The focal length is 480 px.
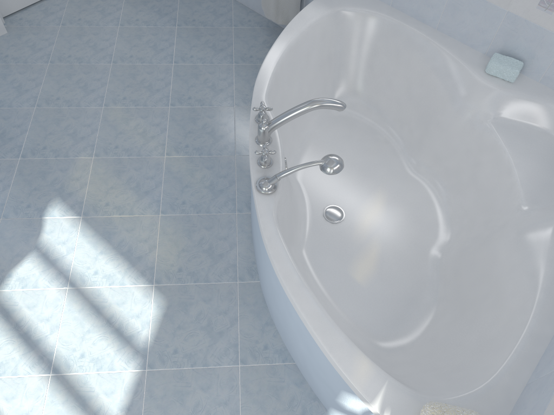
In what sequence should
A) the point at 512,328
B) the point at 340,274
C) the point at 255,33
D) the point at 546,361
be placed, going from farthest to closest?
1. the point at 255,33
2. the point at 340,274
3. the point at 512,328
4. the point at 546,361

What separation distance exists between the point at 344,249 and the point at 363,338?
387mm

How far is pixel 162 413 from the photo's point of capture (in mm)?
1644

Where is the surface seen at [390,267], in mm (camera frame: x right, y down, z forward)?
(471, 249, 1983)

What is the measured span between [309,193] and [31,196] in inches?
48.5

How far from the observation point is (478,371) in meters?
1.39

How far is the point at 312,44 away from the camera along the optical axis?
2255mm

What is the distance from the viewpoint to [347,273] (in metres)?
1.96

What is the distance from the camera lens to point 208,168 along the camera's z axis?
2.25 m

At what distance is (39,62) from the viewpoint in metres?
2.60

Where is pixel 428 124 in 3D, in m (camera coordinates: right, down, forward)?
(0.70, -0.39, 2.23)

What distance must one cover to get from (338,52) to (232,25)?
824mm

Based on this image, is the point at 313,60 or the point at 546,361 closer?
the point at 546,361

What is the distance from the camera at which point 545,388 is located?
1165 millimetres

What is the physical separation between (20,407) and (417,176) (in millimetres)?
1852

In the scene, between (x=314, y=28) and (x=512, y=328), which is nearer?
(x=512, y=328)

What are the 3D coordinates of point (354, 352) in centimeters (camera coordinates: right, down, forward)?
(22, 41, 135)

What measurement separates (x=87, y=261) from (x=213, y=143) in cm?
81

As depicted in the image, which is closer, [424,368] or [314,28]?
[424,368]

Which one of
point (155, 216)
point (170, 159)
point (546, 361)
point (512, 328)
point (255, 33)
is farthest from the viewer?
point (255, 33)

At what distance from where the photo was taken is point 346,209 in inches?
84.0

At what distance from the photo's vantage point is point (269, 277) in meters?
1.68

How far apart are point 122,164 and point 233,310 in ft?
2.96
